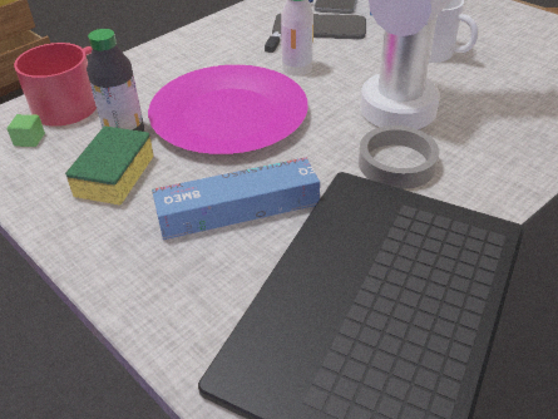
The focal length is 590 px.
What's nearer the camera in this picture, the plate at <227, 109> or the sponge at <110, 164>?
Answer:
The nearer one is the sponge.
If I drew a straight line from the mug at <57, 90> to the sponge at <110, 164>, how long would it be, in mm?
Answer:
It's about 166mm.
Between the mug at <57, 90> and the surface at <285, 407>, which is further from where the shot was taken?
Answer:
The mug at <57, 90> is farther.
